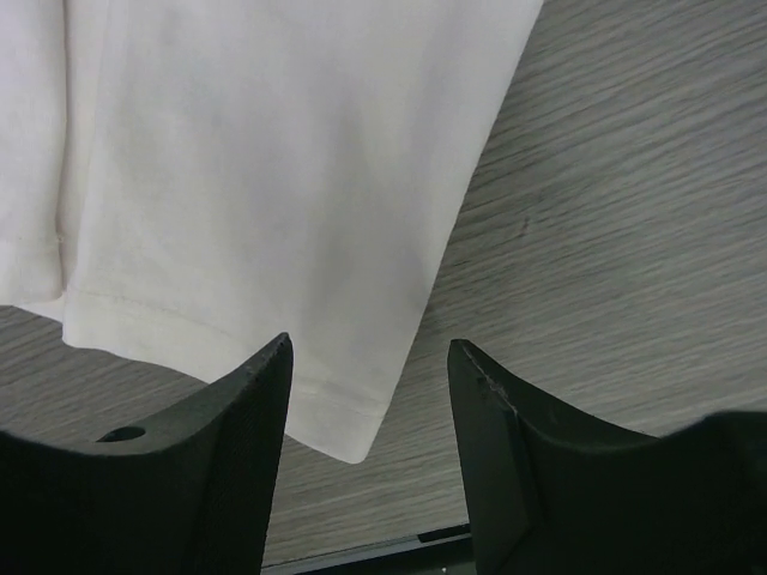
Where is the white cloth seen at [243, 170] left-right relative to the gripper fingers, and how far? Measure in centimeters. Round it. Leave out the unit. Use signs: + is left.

4

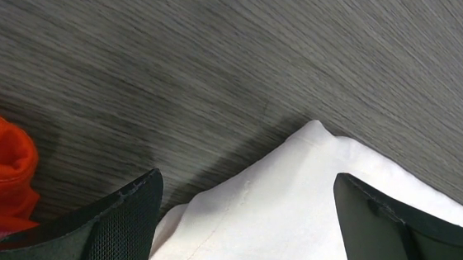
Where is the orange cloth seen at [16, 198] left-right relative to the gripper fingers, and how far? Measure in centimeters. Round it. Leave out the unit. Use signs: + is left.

9

